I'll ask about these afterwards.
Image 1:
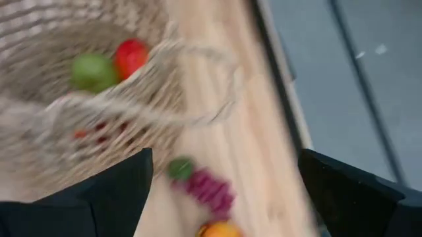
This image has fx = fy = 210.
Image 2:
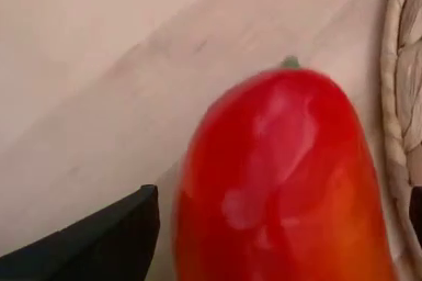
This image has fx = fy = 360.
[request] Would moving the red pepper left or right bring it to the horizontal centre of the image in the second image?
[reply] Left
